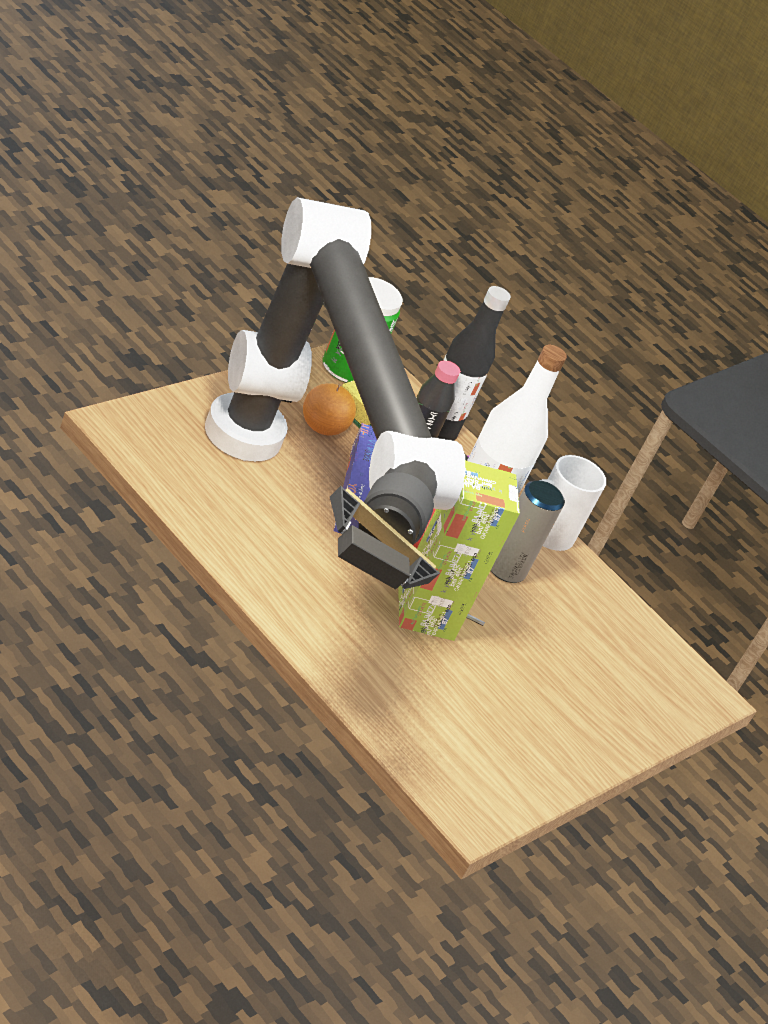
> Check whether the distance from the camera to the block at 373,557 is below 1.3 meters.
no
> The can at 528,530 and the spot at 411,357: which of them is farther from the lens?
The spot at 411,357 is the farther one.
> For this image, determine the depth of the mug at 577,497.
2.53 meters, roughly.
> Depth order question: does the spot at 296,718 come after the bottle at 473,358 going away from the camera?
yes
